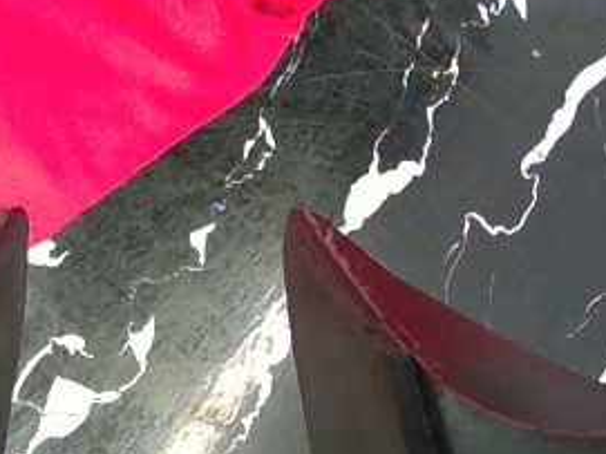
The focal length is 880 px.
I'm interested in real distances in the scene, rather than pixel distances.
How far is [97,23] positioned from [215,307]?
93mm

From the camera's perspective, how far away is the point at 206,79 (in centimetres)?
21.8

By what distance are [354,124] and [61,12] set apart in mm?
92

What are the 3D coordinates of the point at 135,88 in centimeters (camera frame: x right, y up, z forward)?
(-4.2, 3.5, 21.4)

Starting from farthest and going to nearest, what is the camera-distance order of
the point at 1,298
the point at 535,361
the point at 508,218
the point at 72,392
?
1. the point at 508,218
2. the point at 72,392
3. the point at 1,298
4. the point at 535,361

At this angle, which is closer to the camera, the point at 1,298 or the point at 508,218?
the point at 1,298

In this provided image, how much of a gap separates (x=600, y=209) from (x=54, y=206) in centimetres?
16.8

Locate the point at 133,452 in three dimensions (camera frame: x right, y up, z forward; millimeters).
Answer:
(-51, -66, 263)

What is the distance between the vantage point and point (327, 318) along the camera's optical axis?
120mm

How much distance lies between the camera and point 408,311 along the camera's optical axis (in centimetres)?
10.4

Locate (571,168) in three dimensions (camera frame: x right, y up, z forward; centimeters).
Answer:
(8.0, 1.9, 28.0)

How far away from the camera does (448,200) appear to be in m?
0.271

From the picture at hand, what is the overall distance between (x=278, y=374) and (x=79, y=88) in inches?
4.28

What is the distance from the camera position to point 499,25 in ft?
0.857

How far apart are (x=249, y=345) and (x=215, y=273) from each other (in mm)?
25

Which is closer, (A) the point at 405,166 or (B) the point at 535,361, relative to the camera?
(B) the point at 535,361

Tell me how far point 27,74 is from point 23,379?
92 mm

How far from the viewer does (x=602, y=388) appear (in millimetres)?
84

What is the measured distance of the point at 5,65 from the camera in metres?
0.202

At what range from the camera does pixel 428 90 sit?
260mm

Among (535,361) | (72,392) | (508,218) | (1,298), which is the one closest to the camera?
(535,361)

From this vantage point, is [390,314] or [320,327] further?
[320,327]

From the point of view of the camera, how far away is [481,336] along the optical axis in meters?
0.098
